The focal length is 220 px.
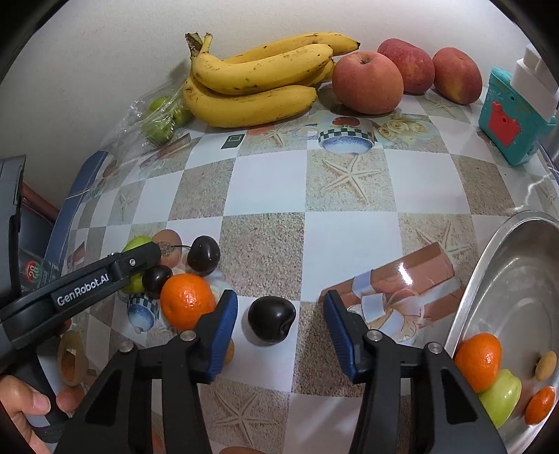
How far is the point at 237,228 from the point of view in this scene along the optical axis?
162 mm

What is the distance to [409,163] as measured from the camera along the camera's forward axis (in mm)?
143

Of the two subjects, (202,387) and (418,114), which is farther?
(418,114)

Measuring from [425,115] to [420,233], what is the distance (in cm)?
14.7

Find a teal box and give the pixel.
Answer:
[510, 119]

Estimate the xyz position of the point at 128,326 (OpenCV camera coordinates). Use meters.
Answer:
(-0.148, 0.085, 0.162)

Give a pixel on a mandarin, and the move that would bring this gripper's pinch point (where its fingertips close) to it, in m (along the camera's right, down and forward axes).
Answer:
[187,300], offset (-0.057, 0.001, -0.010)

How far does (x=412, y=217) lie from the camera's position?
0.129 metres

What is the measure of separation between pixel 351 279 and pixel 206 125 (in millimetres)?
257

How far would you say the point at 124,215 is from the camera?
0.220m

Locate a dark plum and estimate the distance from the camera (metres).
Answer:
[271,321], 0.111 metres

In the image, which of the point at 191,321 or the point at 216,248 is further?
the point at 216,248

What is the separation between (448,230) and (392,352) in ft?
0.353

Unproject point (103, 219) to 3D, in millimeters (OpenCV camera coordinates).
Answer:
(-256, -30, 236)

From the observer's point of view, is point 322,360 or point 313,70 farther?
point 313,70

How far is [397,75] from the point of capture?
129 mm

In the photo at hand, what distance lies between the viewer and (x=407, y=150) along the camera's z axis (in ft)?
0.487

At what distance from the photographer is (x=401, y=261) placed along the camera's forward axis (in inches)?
4.77

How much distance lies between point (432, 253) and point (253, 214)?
134mm

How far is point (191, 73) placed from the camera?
0.193 m

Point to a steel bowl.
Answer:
[517,265]
